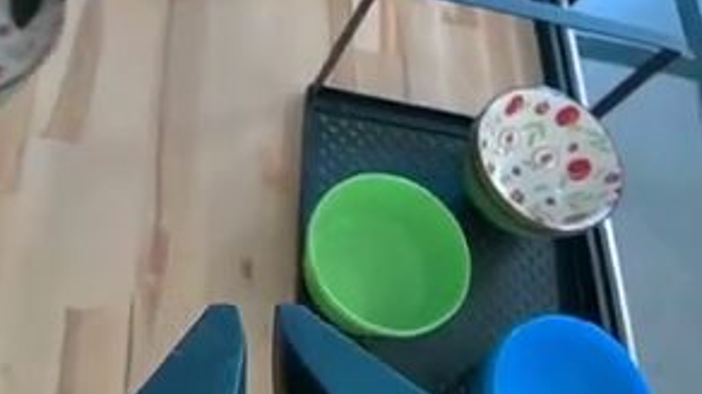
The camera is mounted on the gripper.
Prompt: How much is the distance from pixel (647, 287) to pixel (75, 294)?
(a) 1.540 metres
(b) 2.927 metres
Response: a

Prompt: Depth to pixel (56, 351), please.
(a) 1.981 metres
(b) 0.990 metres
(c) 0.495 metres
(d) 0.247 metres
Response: c

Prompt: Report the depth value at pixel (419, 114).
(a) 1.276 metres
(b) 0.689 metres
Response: b

